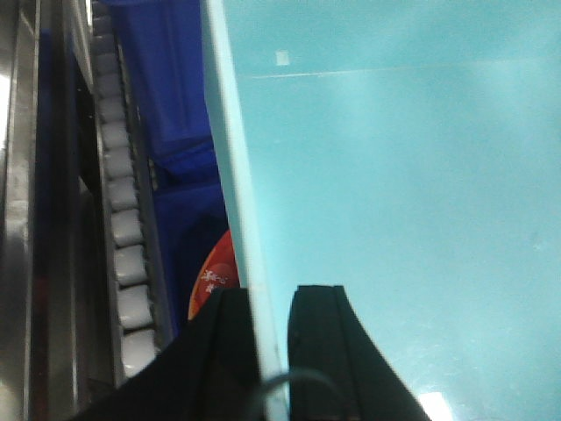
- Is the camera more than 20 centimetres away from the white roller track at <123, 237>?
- yes
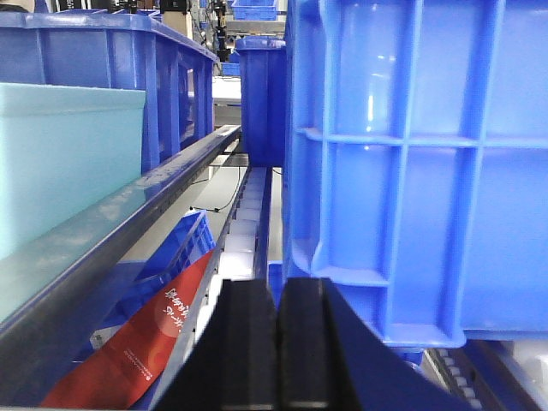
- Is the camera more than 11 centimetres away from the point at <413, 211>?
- yes
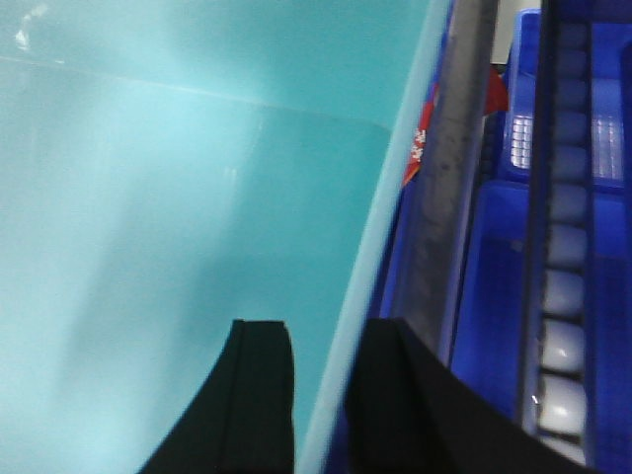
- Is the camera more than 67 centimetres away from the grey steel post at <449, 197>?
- no
